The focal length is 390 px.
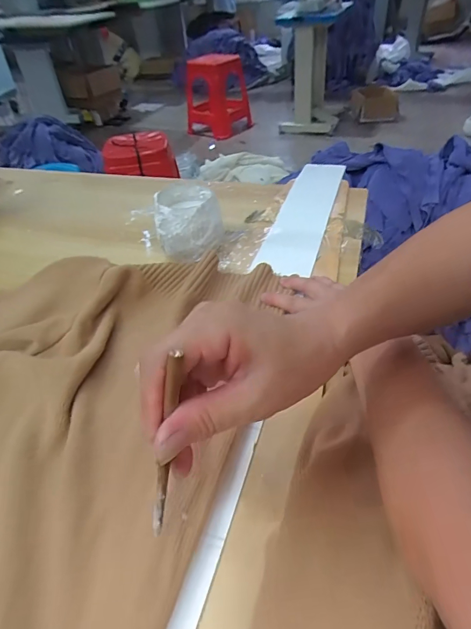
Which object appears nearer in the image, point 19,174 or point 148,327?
point 148,327

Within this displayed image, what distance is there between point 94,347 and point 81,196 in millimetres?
423

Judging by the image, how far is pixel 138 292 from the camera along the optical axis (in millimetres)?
460

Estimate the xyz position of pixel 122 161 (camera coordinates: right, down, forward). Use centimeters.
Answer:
(-44.3, -60.2, 153.5)

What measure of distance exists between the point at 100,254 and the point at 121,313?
0.532 feet

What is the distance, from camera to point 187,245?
0.50 m

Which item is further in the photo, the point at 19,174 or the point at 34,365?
the point at 19,174

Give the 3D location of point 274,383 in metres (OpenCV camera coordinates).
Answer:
(0.019, 0.034, 0.194)

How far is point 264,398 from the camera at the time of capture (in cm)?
19.1

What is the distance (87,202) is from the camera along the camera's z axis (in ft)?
2.26

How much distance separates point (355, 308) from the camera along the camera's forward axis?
0.24 metres

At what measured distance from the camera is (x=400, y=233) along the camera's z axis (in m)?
1.13

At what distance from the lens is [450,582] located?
18.0 centimetres

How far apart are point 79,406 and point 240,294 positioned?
20.4 cm

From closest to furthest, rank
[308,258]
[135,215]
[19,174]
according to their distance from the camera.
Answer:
[308,258], [135,215], [19,174]

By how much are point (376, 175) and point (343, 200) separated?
2.078 feet

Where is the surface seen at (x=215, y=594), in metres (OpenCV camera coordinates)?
(-0.013, 0.181, 0.253)

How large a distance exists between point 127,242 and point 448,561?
524 millimetres

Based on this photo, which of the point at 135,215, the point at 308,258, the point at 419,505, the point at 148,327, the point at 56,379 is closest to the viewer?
the point at 419,505

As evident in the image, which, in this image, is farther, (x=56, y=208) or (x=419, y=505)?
(x=56, y=208)

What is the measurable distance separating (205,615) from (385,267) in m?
0.26

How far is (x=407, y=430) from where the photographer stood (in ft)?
0.77

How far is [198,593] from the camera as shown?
0.25 meters
